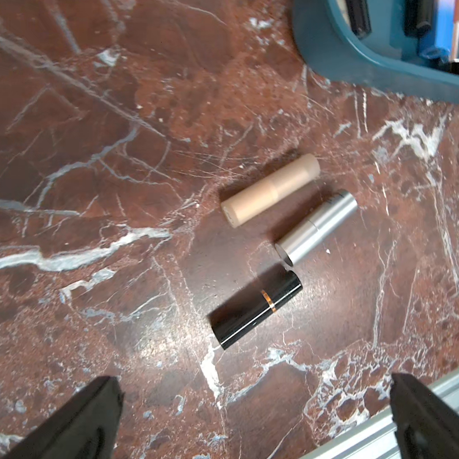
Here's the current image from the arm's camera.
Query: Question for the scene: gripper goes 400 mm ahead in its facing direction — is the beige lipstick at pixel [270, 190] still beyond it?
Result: nope
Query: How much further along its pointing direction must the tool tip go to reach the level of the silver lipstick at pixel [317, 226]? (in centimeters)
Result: 14.4 cm
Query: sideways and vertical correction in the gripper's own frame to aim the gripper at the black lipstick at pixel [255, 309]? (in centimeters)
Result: 0.2 cm to the right / 6.5 cm down
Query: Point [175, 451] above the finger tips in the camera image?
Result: nope
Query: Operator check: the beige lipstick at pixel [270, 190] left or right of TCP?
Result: right
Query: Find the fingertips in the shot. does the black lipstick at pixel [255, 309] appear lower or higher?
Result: higher
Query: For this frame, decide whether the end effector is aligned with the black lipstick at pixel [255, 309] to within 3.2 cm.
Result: nope
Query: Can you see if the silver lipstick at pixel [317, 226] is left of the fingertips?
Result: nope
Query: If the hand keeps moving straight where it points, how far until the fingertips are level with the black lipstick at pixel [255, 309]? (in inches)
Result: 4.3 in
